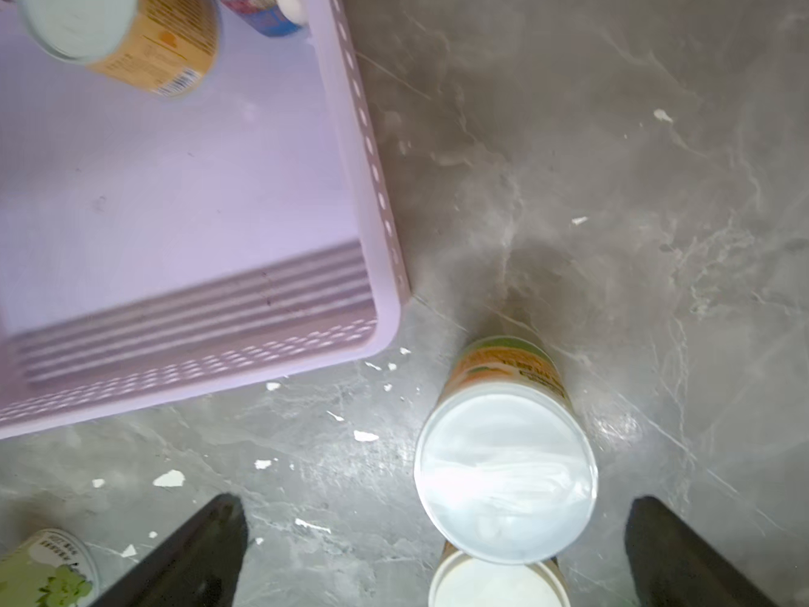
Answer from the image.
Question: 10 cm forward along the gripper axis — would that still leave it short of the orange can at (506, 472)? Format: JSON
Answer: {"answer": false}

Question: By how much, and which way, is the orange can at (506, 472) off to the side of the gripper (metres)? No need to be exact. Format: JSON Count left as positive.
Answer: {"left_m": -0.03}

